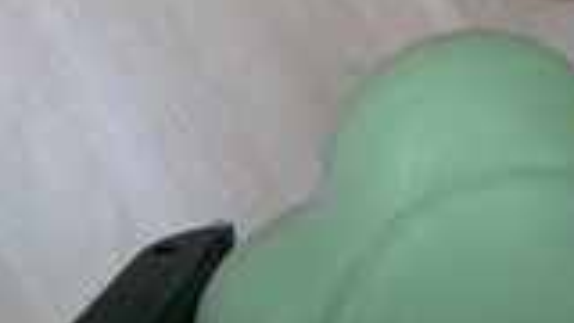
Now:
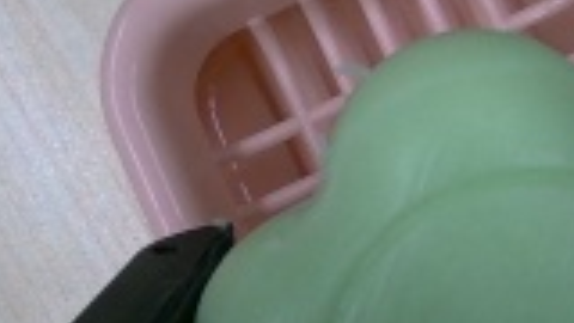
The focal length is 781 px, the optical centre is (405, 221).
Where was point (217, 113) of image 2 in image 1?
out of view
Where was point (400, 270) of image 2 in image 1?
moved
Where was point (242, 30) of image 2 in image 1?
out of view
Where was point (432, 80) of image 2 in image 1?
moved
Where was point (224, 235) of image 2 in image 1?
on the gripper
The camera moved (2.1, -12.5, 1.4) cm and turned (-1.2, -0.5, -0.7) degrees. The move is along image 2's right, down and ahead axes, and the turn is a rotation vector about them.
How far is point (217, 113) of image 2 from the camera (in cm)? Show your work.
Match in image 1: out of view, so can't triangulate
Depth by eye ≈ 12.3 cm
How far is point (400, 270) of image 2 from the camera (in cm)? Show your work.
Match in image 1: it moved, so can't triangulate
Depth by eye ≈ 6.8 cm
